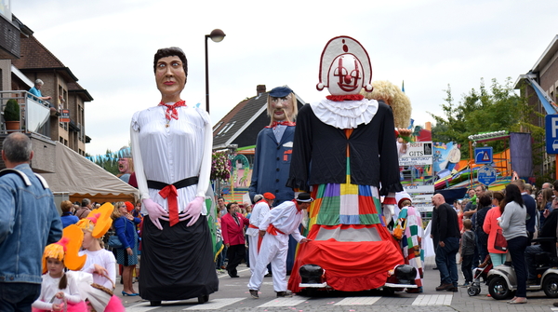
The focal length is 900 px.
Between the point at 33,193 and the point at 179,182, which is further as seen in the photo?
the point at 179,182

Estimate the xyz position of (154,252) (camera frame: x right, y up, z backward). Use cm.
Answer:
(-148, -116, -1073)

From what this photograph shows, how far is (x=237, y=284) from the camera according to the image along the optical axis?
53.1 feet

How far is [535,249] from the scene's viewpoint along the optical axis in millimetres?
12852

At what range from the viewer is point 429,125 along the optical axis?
57625 mm

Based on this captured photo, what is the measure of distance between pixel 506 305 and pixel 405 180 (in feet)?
66.1

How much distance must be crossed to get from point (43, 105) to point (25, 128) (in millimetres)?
1430

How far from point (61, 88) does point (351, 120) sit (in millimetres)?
50435

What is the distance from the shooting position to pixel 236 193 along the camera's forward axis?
50.5m

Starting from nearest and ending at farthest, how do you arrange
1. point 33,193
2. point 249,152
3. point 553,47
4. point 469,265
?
point 33,193 < point 469,265 < point 553,47 < point 249,152

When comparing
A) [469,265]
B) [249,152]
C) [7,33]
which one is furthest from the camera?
[249,152]

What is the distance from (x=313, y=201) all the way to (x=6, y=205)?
6.35 meters

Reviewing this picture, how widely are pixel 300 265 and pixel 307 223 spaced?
0.69m

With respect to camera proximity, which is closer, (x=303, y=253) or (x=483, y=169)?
(x=303, y=253)

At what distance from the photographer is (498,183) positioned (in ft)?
119

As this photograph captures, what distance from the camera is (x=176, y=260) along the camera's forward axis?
10664 mm

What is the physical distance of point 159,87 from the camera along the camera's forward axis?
11.3m

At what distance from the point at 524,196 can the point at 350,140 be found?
325 cm

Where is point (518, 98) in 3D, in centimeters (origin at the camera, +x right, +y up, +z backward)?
(1303, 314, -4884)

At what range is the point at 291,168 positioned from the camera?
39.2 ft

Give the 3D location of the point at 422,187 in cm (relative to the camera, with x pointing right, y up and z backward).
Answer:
(429, -94, -2681)

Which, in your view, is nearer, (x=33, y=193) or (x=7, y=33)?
(x=33, y=193)

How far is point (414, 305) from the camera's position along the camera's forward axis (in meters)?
10.2
